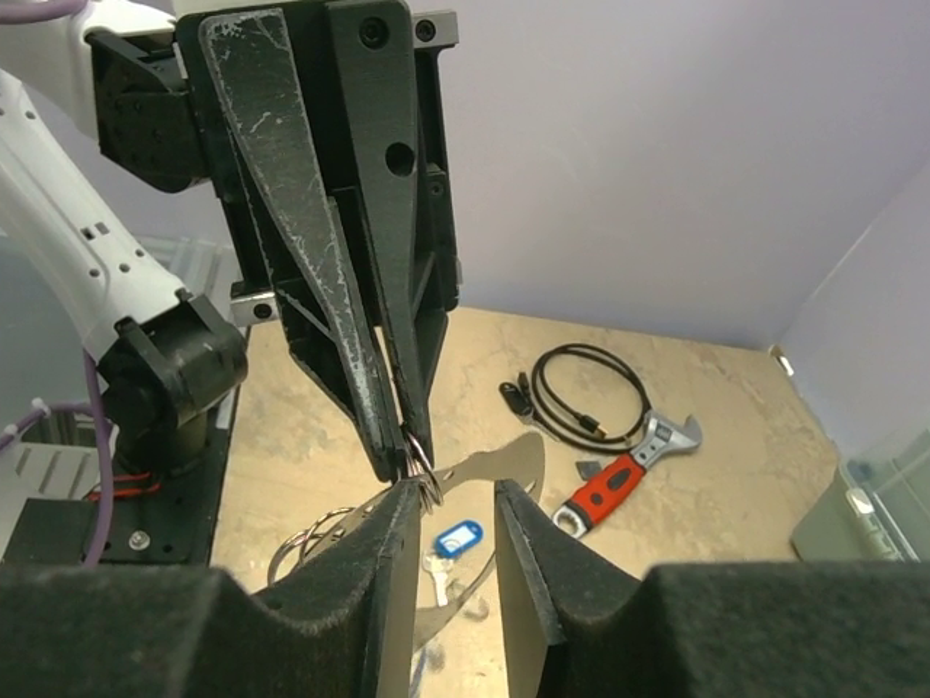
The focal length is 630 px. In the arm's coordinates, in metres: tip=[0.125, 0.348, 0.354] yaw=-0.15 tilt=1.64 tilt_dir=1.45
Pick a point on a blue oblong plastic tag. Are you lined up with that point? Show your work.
Blue oblong plastic tag: pixel (461, 537)
Going straight down, the gripper lands: below the picture
Error right in the picture ≈ 0.096 m
Error up in the picture ≈ 0.201 m
Picture right, in the arm's axes = (cos(yaw), sin(yaw)) = (cos(-0.15), sin(-0.15)) = (0.989, -0.149)
Picture up, in the arm's axes = (-sin(yaw), cos(yaw)) = (0.149, 0.989)
Move = error right × picture right + error up × picture up = 0.096 × (0.989, -0.149) + 0.201 × (0.149, 0.989) = (0.125, 0.184) m
New position = tip + move = (0.125, 0.348) + (0.125, 0.184) = (0.250, 0.532) m
Distance to move = √(0.125² + 0.184²) = 0.222 m
Lined up (within 0.02 m)? 0.222 ≥ 0.02, so no
